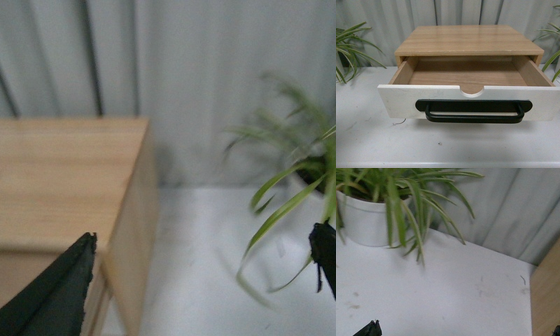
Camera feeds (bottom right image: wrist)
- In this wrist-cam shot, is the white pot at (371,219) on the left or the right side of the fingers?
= left
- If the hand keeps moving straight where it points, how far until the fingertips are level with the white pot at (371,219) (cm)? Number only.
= 37.7
